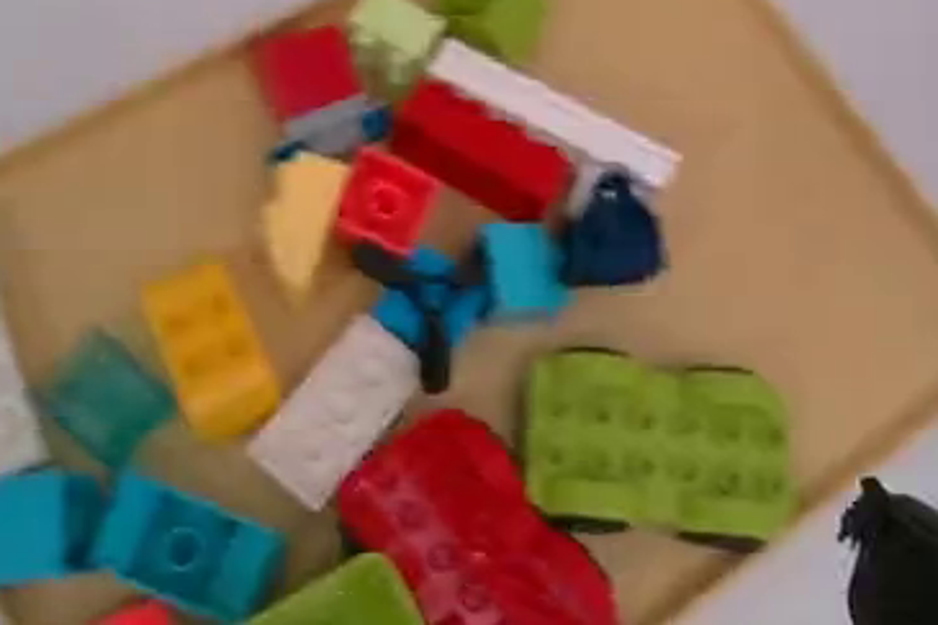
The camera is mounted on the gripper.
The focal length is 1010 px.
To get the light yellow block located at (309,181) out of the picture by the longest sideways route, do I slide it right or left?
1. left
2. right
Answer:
2.
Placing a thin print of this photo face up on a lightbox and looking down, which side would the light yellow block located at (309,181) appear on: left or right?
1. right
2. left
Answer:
2.
